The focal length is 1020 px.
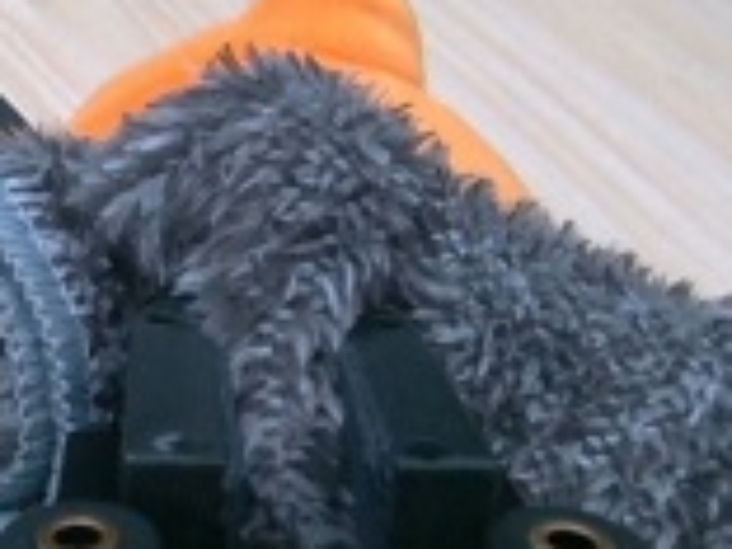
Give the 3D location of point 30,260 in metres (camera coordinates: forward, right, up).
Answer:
(0.092, -0.031, 0.001)

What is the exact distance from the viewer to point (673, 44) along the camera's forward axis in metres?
0.399

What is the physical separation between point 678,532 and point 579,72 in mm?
289

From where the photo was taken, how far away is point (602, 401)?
0.104m

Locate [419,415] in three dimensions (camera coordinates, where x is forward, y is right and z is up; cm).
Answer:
(8.0, 0.4, -1.1)

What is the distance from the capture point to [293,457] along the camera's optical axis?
86 millimetres

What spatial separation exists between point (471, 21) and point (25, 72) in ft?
0.533

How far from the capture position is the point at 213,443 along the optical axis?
73 mm

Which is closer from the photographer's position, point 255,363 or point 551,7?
point 255,363

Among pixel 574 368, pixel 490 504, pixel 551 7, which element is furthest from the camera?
pixel 551 7

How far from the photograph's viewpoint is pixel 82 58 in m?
0.311

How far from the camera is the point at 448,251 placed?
10.9 cm

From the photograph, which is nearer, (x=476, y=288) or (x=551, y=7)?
(x=476, y=288)

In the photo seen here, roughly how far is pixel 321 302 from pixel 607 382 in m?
0.029

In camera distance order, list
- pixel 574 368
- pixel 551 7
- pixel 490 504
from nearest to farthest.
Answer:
pixel 490 504, pixel 574 368, pixel 551 7

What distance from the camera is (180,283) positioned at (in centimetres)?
9.4

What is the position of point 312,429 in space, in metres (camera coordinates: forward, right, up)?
(0.088, -0.005, -0.013)

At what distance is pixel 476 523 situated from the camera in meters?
0.075

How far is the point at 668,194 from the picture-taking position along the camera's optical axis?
33.6cm

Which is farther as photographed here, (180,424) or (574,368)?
(574,368)

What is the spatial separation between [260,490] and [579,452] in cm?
3.3

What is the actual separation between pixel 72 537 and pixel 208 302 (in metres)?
0.031
